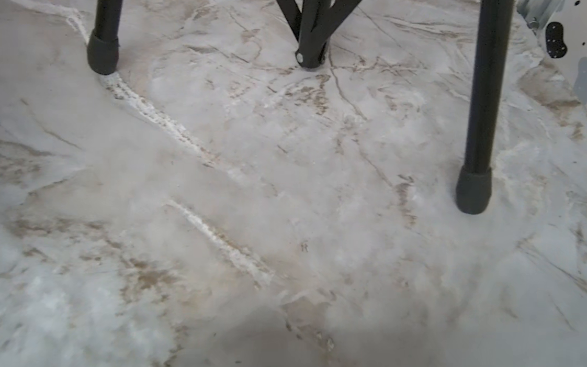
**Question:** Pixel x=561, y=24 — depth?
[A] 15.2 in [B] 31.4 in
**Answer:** A

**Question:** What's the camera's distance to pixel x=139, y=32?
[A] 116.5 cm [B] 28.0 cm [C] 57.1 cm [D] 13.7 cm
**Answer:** B

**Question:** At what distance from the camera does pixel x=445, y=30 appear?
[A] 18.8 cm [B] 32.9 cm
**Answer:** B

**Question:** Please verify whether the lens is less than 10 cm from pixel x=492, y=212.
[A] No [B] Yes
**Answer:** A

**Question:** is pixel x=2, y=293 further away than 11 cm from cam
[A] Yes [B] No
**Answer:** A

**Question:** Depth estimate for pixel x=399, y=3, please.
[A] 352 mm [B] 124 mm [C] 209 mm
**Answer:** A

